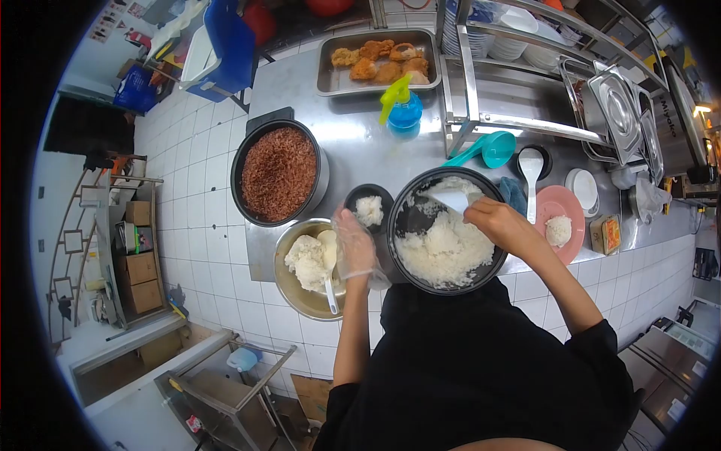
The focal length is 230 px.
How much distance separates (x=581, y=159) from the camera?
0.518 metres

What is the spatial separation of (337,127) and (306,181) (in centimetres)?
19.0

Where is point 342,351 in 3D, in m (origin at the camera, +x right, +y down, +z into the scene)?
(-0.070, 0.220, 0.352)

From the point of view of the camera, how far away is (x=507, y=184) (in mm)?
450

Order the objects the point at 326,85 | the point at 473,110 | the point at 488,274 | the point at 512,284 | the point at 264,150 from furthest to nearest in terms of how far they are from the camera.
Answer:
the point at 512,284 → the point at 326,85 → the point at 264,150 → the point at 488,274 → the point at 473,110

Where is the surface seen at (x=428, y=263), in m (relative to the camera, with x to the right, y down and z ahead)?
(0.098, 0.085, 0.490)

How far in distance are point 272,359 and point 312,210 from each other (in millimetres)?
1666

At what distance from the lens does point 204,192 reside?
1.502m

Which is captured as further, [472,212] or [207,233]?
[207,233]

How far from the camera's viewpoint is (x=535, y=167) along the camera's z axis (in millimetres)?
462

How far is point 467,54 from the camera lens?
0.259 meters

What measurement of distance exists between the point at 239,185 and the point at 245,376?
199.9 cm

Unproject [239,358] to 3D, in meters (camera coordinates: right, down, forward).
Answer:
(-1.121, 1.043, 1.306)

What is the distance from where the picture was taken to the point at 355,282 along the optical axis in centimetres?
35.4

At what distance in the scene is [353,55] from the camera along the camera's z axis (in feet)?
1.623

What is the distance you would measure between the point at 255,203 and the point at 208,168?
1.618 m

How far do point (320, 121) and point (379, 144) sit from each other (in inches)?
6.79

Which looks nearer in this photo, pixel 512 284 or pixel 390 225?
pixel 390 225

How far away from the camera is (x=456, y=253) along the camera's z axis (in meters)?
0.493

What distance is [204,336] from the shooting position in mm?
1671

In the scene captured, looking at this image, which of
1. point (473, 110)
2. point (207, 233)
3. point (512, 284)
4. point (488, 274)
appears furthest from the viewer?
point (207, 233)

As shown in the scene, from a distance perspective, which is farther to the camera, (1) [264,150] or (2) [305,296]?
(2) [305,296]

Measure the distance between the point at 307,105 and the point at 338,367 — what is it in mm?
617
